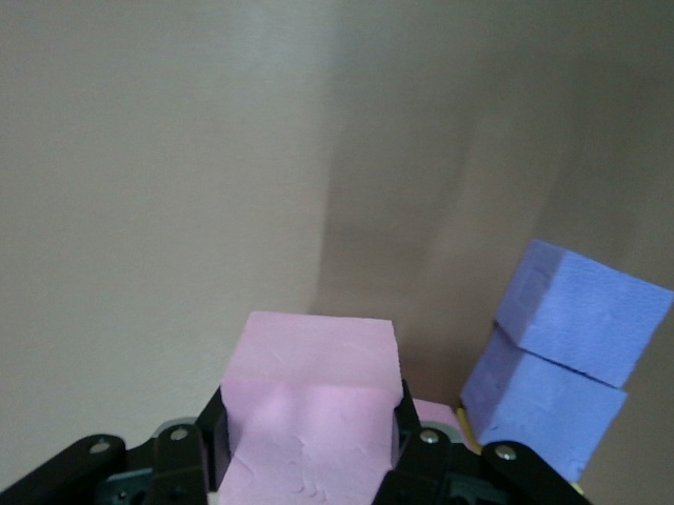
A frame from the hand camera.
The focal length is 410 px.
depth of point (145, 254) - 268mm
the pink block at pixel (312, 422) range from camera - 131mm
point (329, 299) range from camera - 274mm
camera-to-point (596, 142) distance - 254mm
